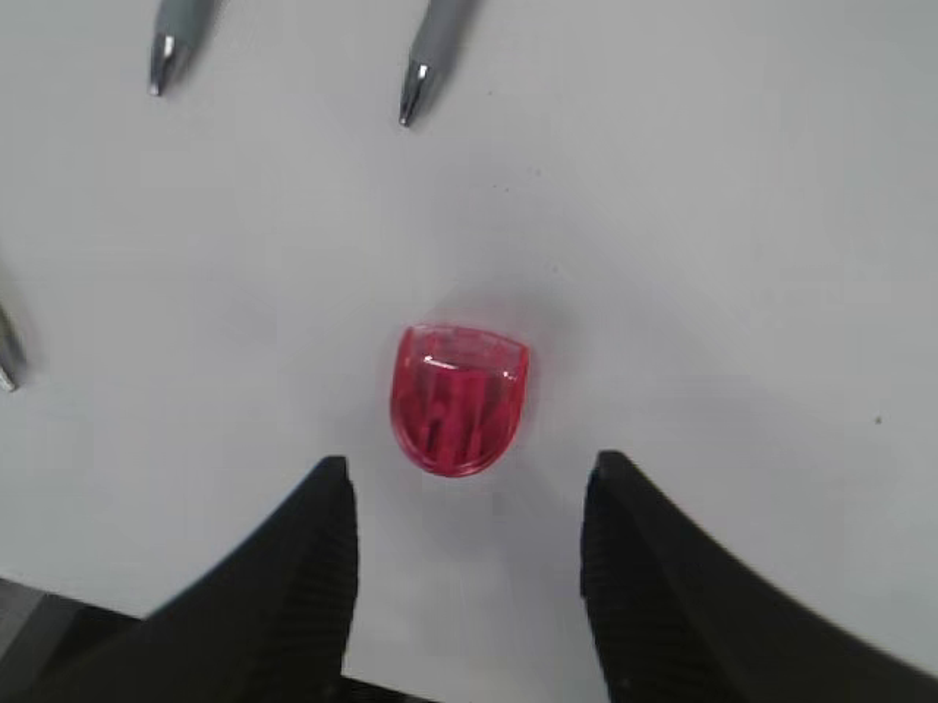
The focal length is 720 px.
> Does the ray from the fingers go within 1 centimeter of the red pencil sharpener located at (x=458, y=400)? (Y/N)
N
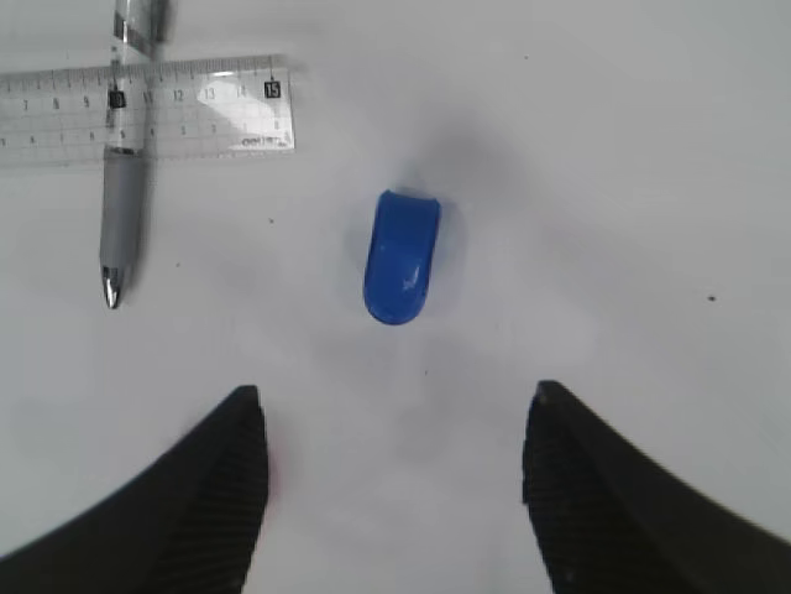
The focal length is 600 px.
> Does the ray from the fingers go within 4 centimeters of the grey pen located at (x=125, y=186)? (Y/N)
N
